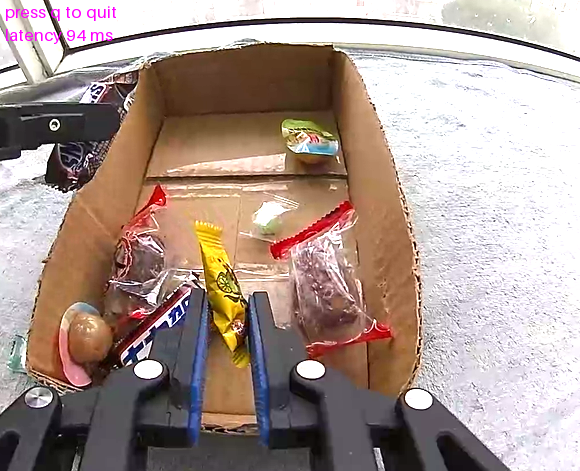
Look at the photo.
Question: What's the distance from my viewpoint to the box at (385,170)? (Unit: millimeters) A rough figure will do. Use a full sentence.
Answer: The box at (385,170) sits 187 mm from the camera.

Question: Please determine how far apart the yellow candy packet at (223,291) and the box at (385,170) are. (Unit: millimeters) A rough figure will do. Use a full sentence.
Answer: The distance from the yellow candy packet at (223,291) to the box at (385,170) is 115 mm.

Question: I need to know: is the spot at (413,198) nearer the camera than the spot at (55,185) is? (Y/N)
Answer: N

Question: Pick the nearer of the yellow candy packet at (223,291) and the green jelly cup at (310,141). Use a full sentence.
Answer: Between the yellow candy packet at (223,291) and the green jelly cup at (310,141), the one more in the foreground is the yellow candy packet.

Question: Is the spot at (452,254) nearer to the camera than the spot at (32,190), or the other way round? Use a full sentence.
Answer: Comparing how far the spot at (32,190) and the spot at (452,254) are from the camera, the nearer is the spot at (452,254).

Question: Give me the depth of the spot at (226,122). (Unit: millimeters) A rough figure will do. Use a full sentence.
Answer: The depth at the spot at (226,122) is 291 mm.

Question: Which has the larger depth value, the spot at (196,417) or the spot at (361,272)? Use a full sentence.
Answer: Depth comparison of the spot at (196,417) and the spot at (361,272): the farther is the spot at (361,272).

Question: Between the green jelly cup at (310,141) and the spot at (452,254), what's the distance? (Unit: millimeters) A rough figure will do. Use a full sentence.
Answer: As the crow flies, the green jelly cup at (310,141) to the spot at (452,254) is 125 mm.

